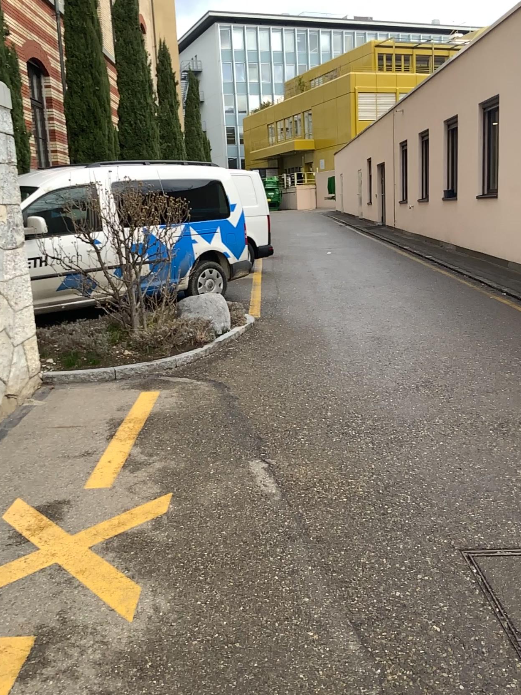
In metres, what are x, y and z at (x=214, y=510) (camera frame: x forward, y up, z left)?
(3.26, -0.79, 0.22)

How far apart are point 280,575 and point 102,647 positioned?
741 mm

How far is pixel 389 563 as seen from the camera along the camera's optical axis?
2.76 meters

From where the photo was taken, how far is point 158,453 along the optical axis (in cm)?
393

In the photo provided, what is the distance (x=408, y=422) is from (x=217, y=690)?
2.53 m

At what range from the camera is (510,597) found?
2.51 metres

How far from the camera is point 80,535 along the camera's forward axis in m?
2.86

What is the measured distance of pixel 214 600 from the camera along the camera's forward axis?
8.35 feet

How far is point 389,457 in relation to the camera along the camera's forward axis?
380 cm

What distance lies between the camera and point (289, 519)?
3.15m

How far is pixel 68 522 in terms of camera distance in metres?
3.15

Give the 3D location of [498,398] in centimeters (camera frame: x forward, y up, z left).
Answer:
(481, -37, -173)

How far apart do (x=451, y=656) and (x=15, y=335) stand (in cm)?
369

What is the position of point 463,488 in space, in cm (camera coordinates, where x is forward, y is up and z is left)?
(341, -72, -104)

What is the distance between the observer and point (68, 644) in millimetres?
2323

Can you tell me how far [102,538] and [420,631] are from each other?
1.37 m

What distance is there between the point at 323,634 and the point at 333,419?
6.98ft
